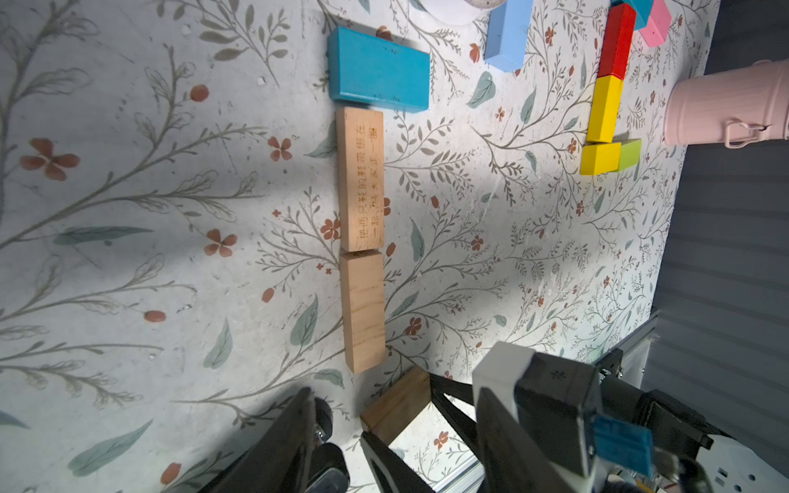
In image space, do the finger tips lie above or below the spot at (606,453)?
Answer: above
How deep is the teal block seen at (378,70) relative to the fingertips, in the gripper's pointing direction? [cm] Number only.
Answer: 11.0
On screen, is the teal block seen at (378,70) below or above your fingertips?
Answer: above
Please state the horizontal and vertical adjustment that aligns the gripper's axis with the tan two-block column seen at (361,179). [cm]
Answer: left: 1.9, up: 4.9
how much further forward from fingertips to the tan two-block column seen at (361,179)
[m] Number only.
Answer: 0.094
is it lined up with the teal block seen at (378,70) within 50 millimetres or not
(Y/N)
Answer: N
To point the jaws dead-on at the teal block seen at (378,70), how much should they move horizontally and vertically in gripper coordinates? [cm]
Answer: left: 0.8, up: 10.0
